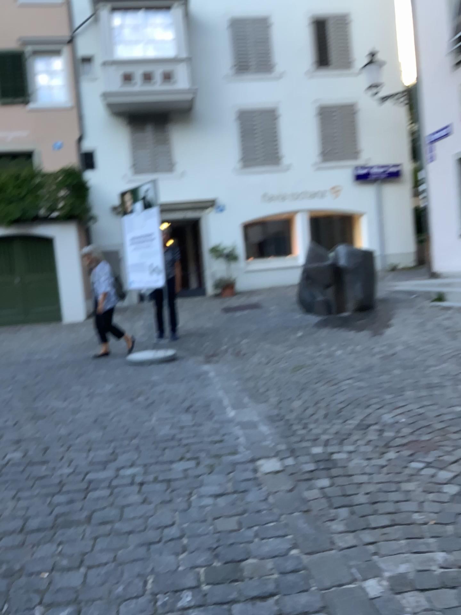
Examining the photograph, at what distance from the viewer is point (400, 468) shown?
8.99ft

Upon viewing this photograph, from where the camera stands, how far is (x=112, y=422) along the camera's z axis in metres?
3.89

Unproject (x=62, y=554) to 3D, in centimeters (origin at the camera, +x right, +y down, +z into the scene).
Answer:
(-73, 110, 224)

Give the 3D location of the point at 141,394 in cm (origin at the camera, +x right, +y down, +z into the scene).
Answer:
(-78, 83, 459)

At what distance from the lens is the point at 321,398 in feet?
13.4

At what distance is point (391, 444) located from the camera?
306cm

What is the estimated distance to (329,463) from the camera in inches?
114

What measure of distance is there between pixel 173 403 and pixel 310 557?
2.34m

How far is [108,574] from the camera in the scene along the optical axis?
6.82 ft

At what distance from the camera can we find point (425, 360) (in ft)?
15.7

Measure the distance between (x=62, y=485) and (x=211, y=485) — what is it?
86 cm

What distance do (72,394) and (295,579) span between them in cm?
327

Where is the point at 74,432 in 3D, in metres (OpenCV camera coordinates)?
(-1.12, 0.95, 3.74)

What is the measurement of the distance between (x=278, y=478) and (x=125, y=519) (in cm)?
83

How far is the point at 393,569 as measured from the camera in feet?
6.37

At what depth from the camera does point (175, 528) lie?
237 centimetres
